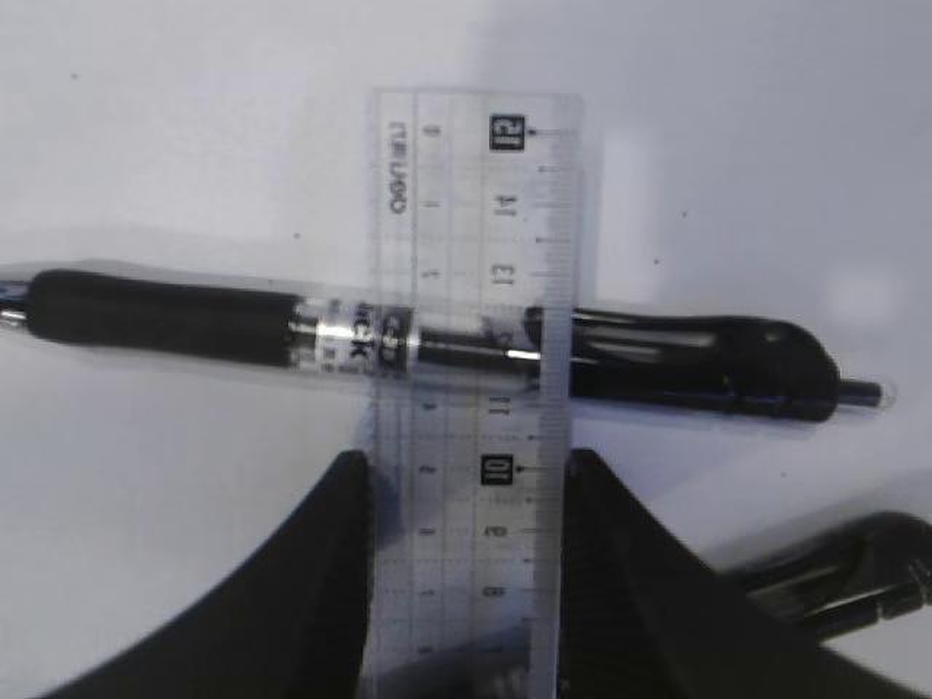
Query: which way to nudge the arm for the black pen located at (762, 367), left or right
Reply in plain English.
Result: Relative to my fingers, the black pen located at (762, 367) is on my right.
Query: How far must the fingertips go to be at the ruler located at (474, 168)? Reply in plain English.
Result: Right now, the ruler located at (474, 168) is 0.051 meters from the gripper tips.
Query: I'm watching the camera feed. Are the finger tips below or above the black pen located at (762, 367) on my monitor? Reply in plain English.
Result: The finger tips appear below the black pen located at (762, 367) in the frame.
